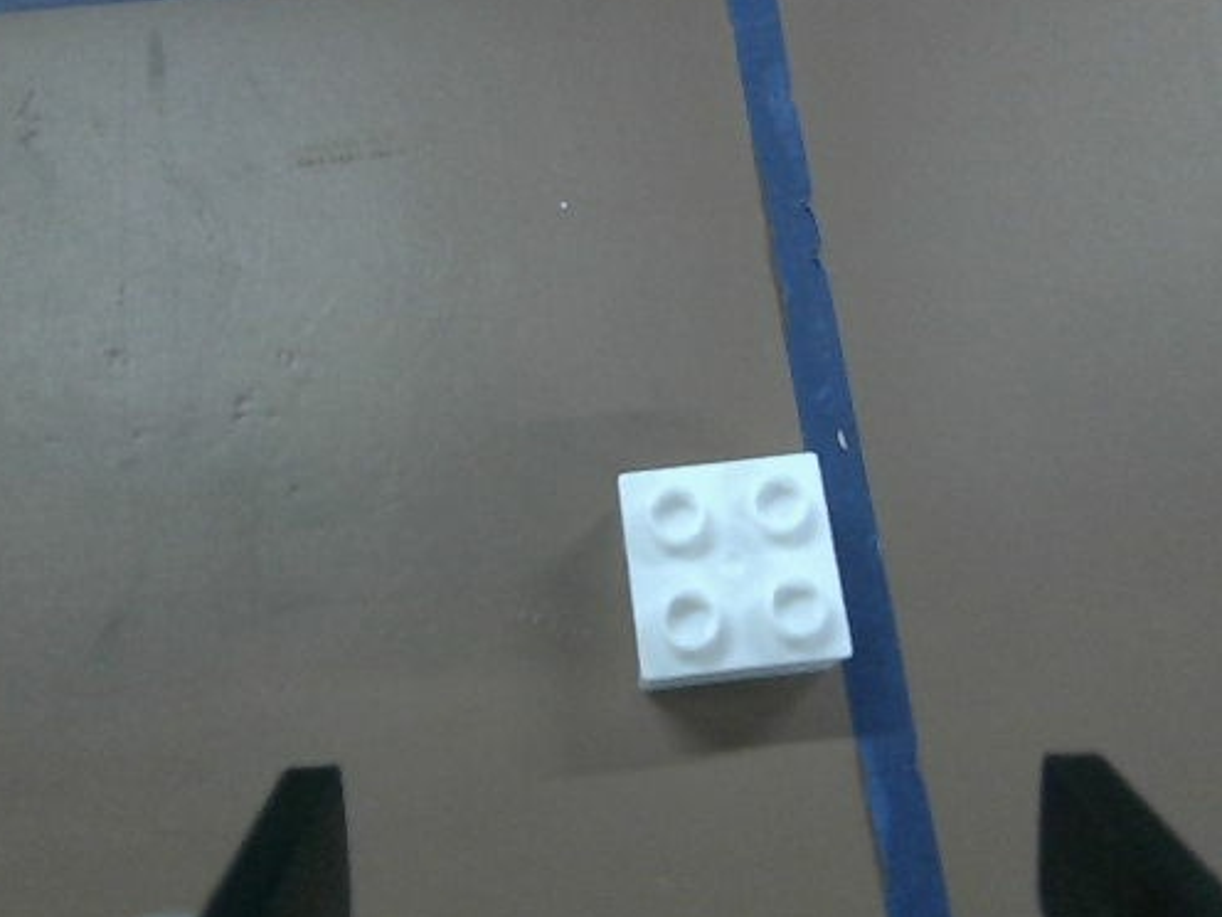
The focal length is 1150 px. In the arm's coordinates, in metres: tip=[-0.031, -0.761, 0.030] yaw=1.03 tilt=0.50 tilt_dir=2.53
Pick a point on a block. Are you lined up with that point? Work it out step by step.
Block: pixel (735, 592)
Where the gripper would land: (671, 797)
Offset right in the image ~ 0.009 m
Offset up in the image ~ 0.028 m
Image right, in the arm's axes = (cos(yaw), sin(yaw)) = (cos(1.03), sin(1.03)) = (0.515, 0.857)
Image up, in the arm's axes = (-sin(yaw), cos(yaw)) = (-0.857, 0.515)
Move = offset right * image right + offset up * image up = 0.009 * (0.515, 0.857) + 0.028 * (-0.857, 0.515) = (-0.019, 0.022) m
Target = tip + move = (-0.031, -0.761) + (-0.019, 0.022) = (-0.050, -0.739) m
Length of the move = sqrt((-0.019)**2 + 0.022**2) = 0.029 m
Lined up (within 0.02 m)? 0.029 >= 0.02, so no
